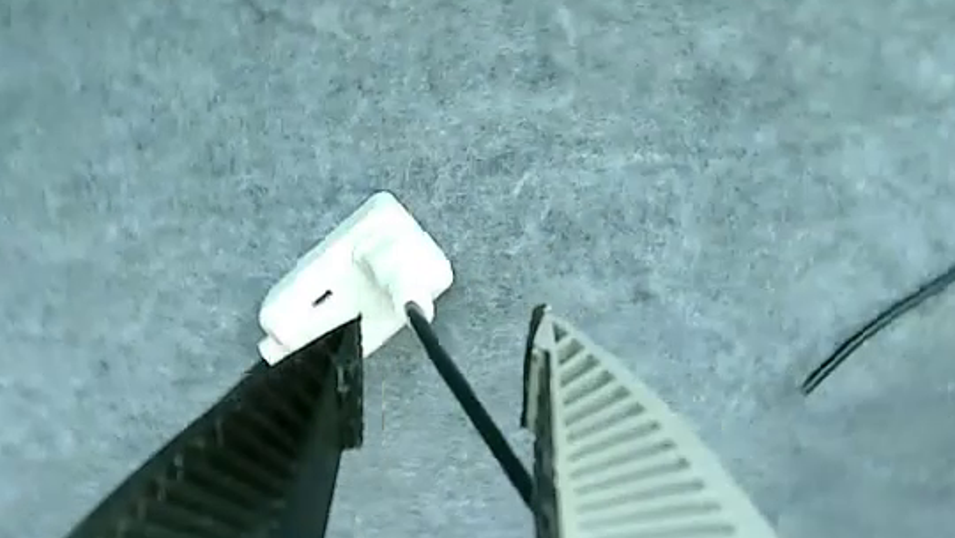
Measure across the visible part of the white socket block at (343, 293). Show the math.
True size ~ 3.2 cm
Endpoints: (308, 253), (385, 341)
Size in pixels = sqrt((385 - 308)**2 + (341 - 253)**2) = 117 px
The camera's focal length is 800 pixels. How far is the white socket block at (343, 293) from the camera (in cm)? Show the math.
Depth = focal length * true size / size in pixels = 800 * 3.2 / 117 = 21.9 cm
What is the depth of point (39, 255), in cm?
22.2
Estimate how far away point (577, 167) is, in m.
0.223
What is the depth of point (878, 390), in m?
0.244
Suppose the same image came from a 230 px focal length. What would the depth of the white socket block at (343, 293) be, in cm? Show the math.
Depth = focal length * true size / size in pixels = 230 * 3.2 / 117 = 6.3 cm
